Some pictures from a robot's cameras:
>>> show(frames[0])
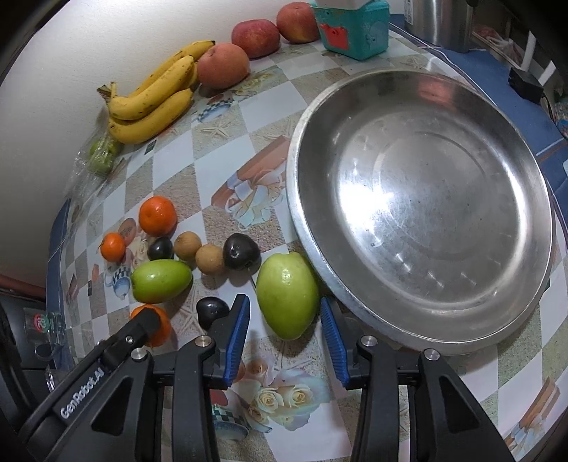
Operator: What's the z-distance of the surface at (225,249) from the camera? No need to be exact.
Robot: The surface at (225,249) sits about 154 mm away.
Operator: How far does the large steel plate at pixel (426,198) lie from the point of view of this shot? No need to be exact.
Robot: 138 mm from the camera.
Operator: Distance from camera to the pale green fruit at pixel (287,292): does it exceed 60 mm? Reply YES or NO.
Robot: YES
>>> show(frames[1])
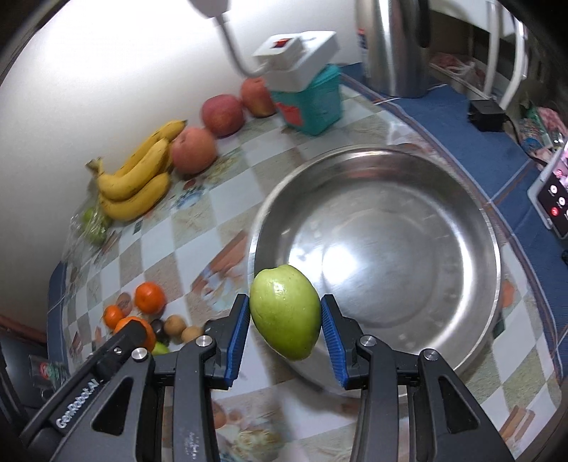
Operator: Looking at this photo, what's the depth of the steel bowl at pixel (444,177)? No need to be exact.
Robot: Roughly 166 mm.
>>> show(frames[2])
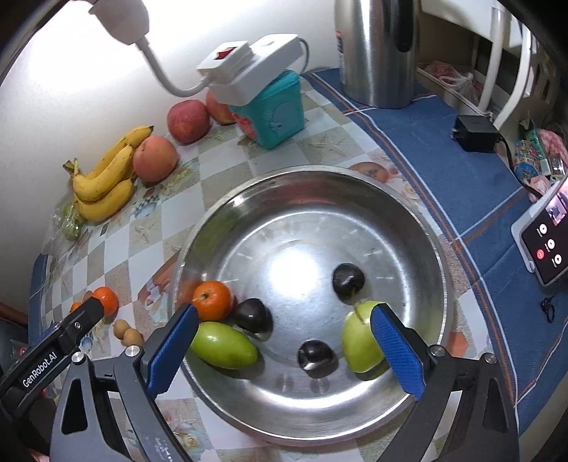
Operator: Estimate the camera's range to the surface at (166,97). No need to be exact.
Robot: Depth: 293 mm.
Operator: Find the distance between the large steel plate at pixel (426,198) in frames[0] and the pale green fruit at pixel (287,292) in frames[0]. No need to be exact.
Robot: Around 126 mm, point to point.
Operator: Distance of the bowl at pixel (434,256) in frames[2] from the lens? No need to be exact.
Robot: The bowl at pixel (434,256) in frames[2] sits about 140 mm away.
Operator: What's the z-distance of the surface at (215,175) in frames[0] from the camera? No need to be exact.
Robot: Approximately 199 mm.
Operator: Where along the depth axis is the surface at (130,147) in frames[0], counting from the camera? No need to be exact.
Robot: Close to 291 mm.
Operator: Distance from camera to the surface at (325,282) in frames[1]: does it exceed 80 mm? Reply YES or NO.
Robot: YES
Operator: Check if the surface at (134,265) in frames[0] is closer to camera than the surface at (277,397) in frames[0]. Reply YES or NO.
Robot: NO
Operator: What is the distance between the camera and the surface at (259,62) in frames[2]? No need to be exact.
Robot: That's 155 mm.
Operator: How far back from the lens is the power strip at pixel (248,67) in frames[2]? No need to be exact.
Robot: 154 mm or so.
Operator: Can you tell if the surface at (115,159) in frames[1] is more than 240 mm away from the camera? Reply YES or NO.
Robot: YES
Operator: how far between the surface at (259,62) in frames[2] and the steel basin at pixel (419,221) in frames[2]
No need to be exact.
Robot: Estimated: 205 mm.
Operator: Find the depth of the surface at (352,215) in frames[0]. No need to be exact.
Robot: About 151 mm.
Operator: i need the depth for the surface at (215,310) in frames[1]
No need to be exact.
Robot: That's 213 mm.
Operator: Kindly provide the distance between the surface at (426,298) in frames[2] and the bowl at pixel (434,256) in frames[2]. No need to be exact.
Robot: It comes to 34 mm.
